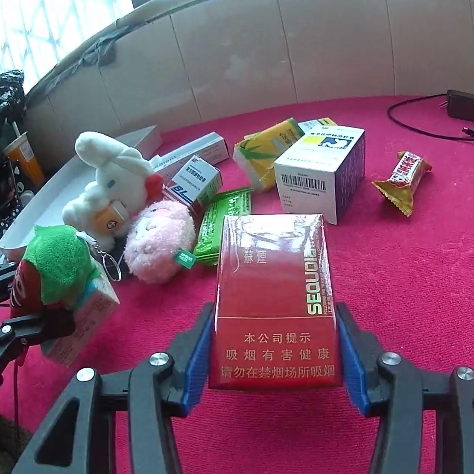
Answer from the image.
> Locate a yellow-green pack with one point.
<270, 151>
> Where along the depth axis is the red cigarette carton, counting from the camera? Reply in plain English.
Seen from the camera, the red cigarette carton lies at a depth of 4.3 inches.
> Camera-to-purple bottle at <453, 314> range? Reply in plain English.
There isn't a purple bottle in this view.
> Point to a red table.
<469, 291>
